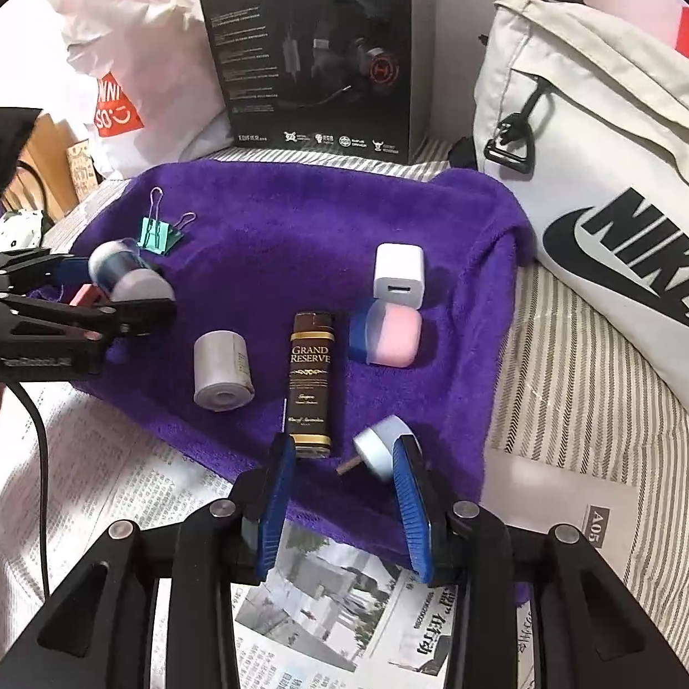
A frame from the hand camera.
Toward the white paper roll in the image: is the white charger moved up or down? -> Down
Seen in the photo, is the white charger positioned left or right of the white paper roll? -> Right
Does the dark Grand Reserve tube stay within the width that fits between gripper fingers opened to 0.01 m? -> No
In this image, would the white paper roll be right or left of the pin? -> Left
